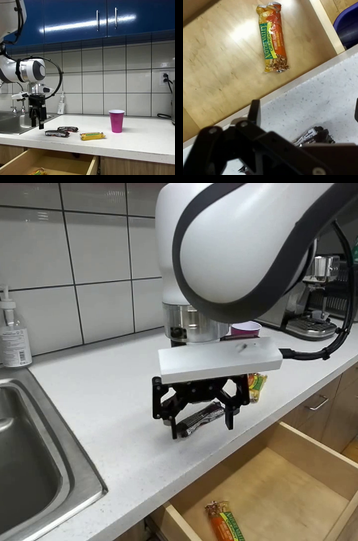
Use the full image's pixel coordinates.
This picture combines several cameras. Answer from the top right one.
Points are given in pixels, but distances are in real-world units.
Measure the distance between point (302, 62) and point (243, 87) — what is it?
0.448ft

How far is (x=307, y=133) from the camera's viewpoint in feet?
0.730

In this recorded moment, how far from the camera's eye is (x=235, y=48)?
36.7 cm

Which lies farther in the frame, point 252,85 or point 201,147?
point 252,85

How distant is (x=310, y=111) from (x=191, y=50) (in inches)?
11.35

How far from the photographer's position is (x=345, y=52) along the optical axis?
0.229m

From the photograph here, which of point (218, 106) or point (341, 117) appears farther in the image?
point (218, 106)

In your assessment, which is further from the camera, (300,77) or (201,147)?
(300,77)

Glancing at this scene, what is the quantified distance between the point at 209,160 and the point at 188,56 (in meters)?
0.347

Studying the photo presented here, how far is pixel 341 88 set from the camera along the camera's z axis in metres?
0.213

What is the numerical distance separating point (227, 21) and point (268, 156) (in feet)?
1.055

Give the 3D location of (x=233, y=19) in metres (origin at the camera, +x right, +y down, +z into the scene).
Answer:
(-0.074, -0.134, 0.350)

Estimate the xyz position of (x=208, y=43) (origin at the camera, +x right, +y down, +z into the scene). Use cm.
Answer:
(-12.7, -9.0, 37.0)

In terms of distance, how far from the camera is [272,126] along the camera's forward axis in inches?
9.37

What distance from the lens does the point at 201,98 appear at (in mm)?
410

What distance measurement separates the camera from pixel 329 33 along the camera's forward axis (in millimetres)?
253

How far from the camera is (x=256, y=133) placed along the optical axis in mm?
103

